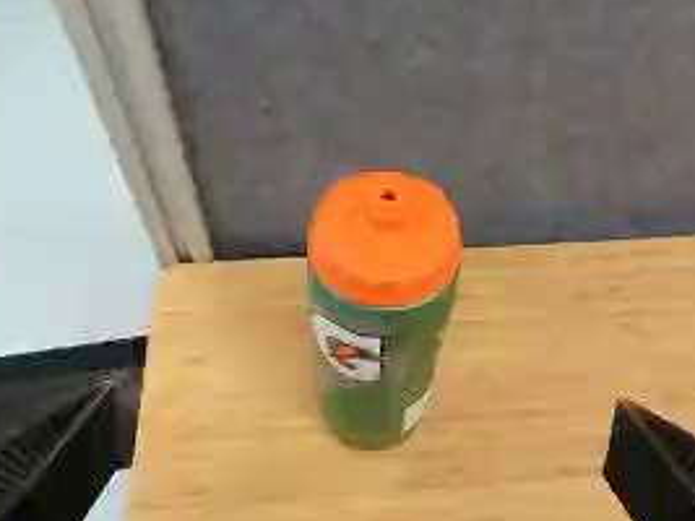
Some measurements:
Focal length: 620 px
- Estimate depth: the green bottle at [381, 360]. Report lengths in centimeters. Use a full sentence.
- Looking through the camera, the green bottle at [381, 360] is about 30.6 centimeters away.
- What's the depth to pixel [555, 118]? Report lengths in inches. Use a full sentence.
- From the viewpoint of this photo, pixel [555, 118] is 17.3 inches away.
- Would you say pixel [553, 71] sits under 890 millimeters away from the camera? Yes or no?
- Yes.
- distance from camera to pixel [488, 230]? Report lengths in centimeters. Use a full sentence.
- Looking through the camera, pixel [488, 230] is about 53.1 centimeters away.
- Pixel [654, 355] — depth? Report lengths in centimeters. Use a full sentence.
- Pixel [654, 355] has a depth from the camera of 46.4 centimeters.
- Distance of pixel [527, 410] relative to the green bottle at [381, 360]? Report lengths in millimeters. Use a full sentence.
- The vector from the green bottle at [381, 360] to pixel [527, 410] has a length of 181 millimeters.
